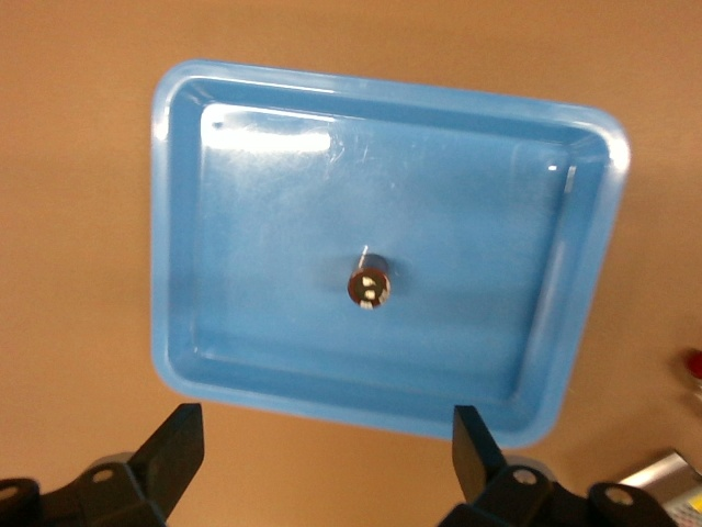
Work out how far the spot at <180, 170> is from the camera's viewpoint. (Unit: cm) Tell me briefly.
Approximately 32.3 cm.
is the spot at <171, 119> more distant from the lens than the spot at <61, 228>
nope
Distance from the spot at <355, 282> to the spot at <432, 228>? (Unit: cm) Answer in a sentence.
That's roughly 8.1 cm.
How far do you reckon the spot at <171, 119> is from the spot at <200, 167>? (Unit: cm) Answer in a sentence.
I get 4.3 cm.
